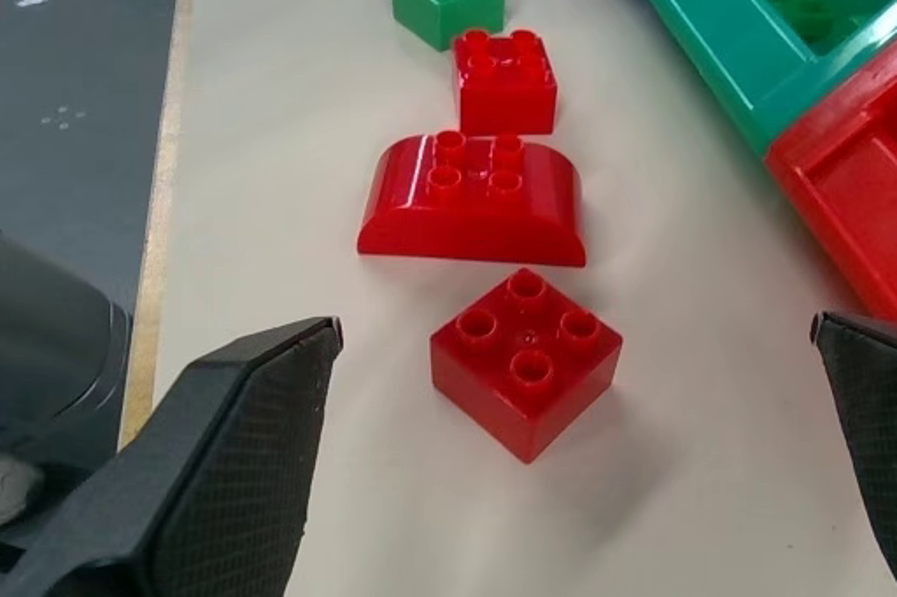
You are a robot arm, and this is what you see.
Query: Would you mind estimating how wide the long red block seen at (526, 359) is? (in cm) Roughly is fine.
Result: 3 centimetres.
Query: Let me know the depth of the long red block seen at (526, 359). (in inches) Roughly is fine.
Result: 6 inches.
